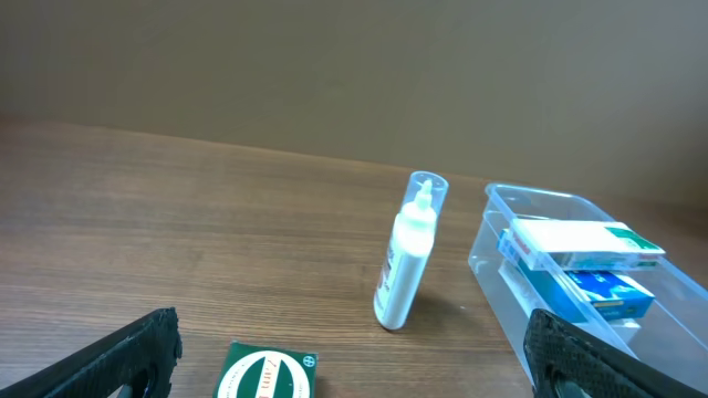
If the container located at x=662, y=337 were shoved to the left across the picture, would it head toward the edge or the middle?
the middle
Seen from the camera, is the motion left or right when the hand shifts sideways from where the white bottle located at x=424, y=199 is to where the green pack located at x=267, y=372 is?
left
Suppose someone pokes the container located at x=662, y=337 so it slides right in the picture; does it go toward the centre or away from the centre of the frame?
away from the centre
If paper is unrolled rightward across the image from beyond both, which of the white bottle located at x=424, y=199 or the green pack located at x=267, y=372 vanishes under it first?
the green pack
